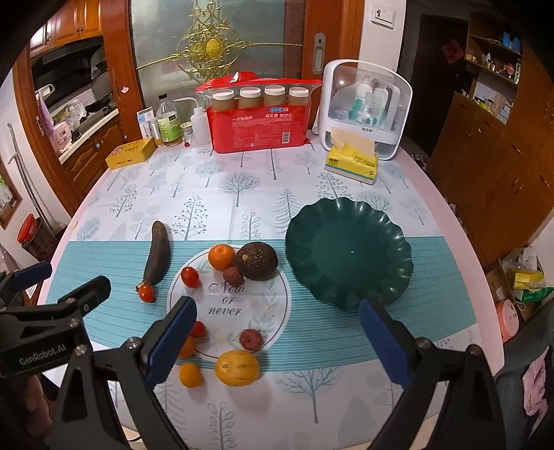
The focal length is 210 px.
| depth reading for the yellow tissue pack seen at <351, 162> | 47.8 centimetres |
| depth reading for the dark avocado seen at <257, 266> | 29.0 centimetres |
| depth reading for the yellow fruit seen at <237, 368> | 20.9 centimetres |
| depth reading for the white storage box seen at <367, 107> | 49.3 centimetres |
